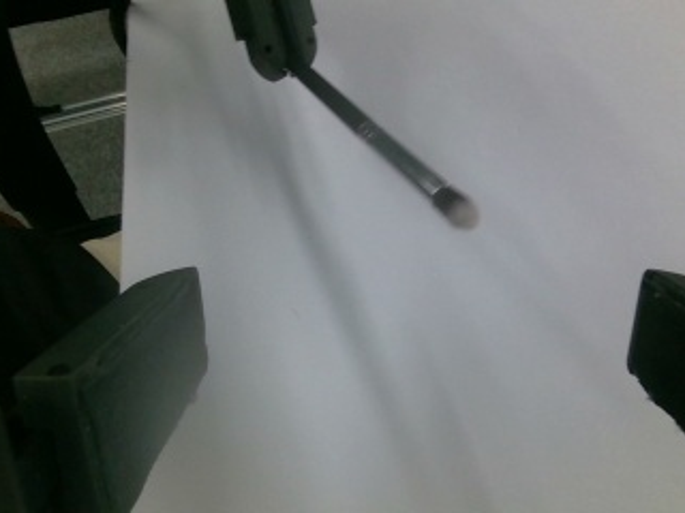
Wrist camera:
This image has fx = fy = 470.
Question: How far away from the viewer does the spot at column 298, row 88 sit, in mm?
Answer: Somewhere near 289 mm.

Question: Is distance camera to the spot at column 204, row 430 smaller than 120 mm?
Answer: No.

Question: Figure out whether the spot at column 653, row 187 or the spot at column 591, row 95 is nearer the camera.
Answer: The spot at column 653, row 187 sits closer.

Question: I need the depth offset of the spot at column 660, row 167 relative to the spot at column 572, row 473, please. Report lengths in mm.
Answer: The spot at column 660, row 167 sits 64 mm further back.

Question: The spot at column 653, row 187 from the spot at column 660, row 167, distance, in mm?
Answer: Straight line: 14 mm.

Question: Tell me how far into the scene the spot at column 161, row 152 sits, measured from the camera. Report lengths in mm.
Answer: About 274 mm.

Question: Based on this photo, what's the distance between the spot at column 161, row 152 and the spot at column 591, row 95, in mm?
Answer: The distance is about 253 mm.

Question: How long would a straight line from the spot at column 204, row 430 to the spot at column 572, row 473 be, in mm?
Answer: My estimate is 144 mm.

